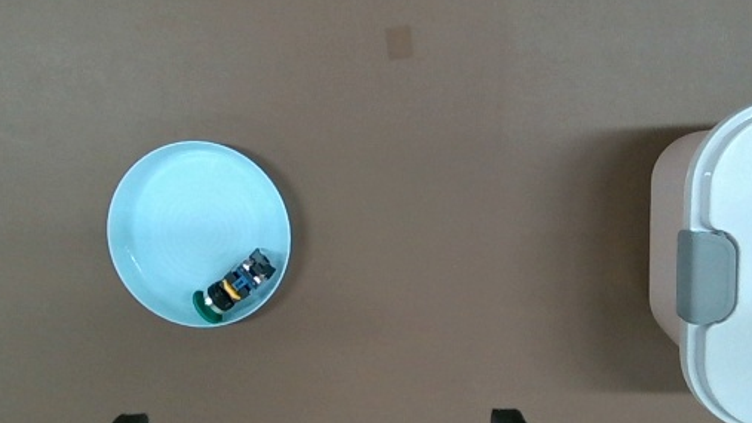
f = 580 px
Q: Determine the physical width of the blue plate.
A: 18.7 cm
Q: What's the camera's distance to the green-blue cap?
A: 54.1 cm
